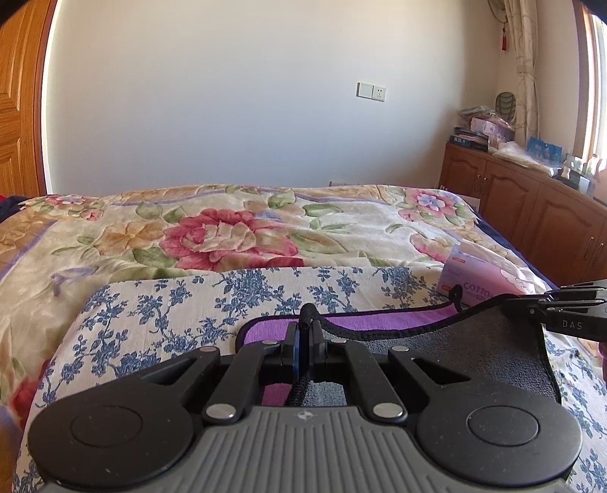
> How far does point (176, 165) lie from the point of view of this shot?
around 1289 millimeters
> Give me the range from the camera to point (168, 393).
around 63 millimeters
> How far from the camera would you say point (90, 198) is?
around 608 millimeters
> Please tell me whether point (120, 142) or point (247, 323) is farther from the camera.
point (120, 142)
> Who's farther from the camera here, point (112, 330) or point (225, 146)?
point (225, 146)
